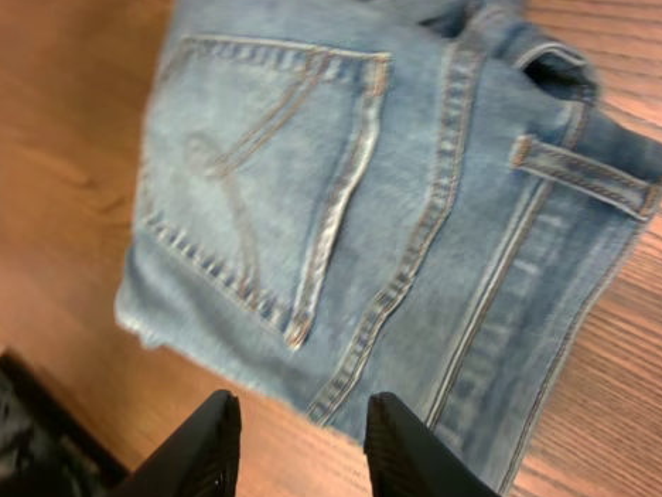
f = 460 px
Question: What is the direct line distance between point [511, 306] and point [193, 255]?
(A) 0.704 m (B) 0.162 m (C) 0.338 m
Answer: B

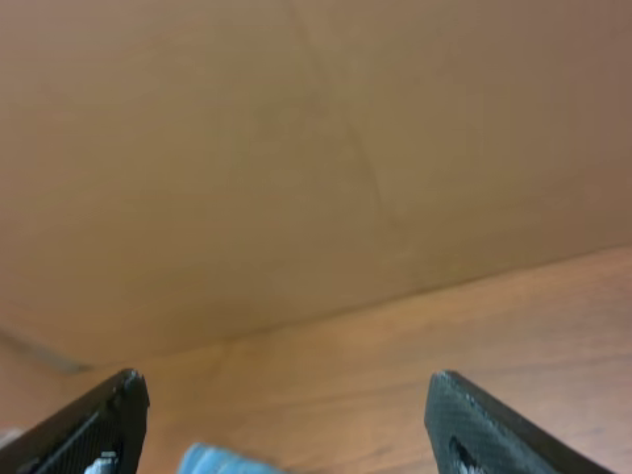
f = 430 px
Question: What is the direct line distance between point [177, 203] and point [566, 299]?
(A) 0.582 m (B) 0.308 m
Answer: A

